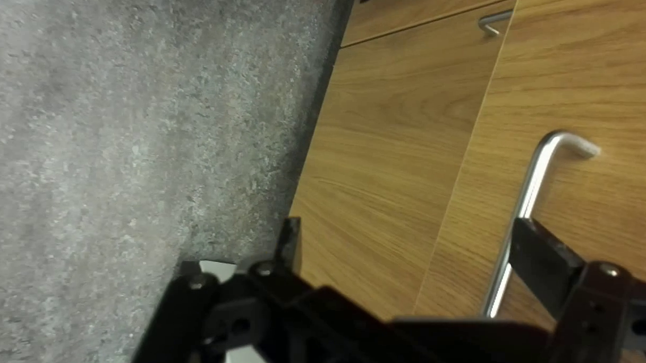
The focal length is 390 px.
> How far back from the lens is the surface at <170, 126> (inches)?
Seen from the camera, the surface at <170, 126> lies at a depth of 31.4 in.
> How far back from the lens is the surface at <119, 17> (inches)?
Seen from the camera, the surface at <119, 17> lies at a depth of 28.8 in.
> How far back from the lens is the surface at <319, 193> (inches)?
Seen from the camera, the surface at <319, 193> lies at a depth of 27.3 in.
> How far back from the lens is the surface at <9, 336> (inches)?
Seen from the camera, the surface at <9, 336> lies at a depth of 30.7 in.
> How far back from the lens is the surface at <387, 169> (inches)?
Seen from the camera, the surface at <387, 169> lies at a depth of 20.5 in.
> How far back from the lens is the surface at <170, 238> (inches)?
Seen from the camera, the surface at <170, 238> lies at a depth of 33.1 in.
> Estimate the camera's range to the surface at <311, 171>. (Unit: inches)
The distance between the lens and the surface at <311, 171> is 29.9 in.
